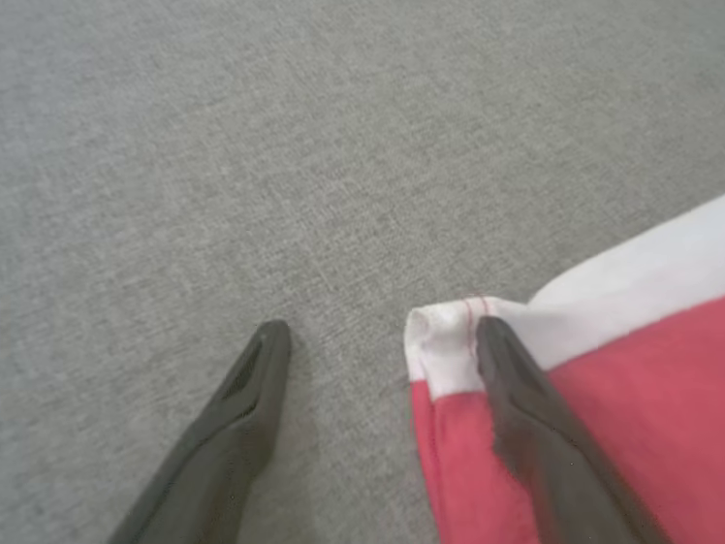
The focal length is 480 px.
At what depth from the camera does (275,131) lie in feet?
0.449

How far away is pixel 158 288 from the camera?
10.8 cm

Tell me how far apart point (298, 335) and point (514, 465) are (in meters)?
0.053

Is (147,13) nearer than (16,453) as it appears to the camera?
No

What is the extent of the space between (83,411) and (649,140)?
0.182 m

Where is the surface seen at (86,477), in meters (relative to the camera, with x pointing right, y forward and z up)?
(-0.052, 0.088, -0.039)

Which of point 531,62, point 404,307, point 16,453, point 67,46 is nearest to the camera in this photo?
point 16,453

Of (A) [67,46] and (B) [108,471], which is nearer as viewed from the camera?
(B) [108,471]

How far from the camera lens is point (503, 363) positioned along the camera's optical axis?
0.090m

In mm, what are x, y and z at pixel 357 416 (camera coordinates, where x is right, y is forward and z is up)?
(-1, 100, -31)

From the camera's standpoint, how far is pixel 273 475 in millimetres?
92

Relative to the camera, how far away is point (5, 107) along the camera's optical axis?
0.130m

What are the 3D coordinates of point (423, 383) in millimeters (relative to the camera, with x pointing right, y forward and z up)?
(13, 102, -24)

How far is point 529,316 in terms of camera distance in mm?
109

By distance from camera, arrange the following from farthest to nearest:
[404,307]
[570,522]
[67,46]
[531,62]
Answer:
[531,62] → [67,46] → [404,307] → [570,522]

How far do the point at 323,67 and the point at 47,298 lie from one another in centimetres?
10.3

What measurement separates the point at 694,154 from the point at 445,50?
3.69 inches

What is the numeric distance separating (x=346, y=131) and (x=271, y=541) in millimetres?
107

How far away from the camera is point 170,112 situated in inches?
5.35

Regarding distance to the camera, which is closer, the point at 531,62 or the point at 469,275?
the point at 469,275

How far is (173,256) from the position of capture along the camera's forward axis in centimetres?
11.3

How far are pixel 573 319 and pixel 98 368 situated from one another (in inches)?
4.06

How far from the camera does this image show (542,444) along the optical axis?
0.245 ft
